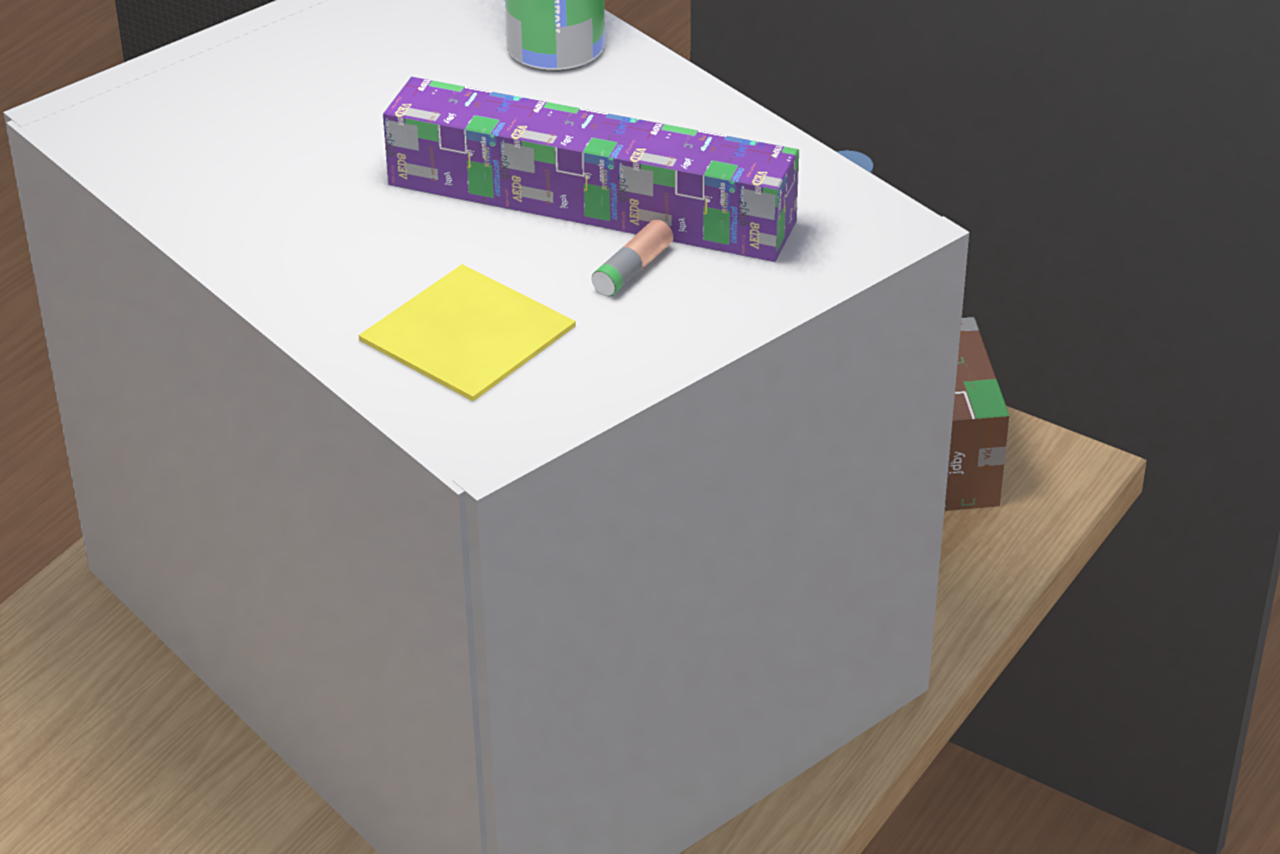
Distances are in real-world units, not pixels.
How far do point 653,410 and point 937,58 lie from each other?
816mm

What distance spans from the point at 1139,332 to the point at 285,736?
81.2 centimetres

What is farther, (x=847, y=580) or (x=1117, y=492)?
(x=1117, y=492)

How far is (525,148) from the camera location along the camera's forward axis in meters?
1.304

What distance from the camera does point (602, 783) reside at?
4.403 ft

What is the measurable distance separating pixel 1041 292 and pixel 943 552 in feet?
1.552

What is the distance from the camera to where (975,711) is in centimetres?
233.0

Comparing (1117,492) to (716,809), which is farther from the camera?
(1117,492)

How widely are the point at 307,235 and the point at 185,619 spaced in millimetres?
291

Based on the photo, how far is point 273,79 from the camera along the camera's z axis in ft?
4.677

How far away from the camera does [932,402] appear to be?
53.92 inches

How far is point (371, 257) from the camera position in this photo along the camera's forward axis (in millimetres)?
1302

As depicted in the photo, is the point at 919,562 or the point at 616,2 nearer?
the point at 919,562

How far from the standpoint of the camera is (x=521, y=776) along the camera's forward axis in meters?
1.292

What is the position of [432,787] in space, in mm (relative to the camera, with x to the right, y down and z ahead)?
(-103, 179, 1331)

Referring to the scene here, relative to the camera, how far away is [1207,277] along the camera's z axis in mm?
1932

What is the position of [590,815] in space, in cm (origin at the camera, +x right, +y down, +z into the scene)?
(-2.5, 19.5, 134.9)
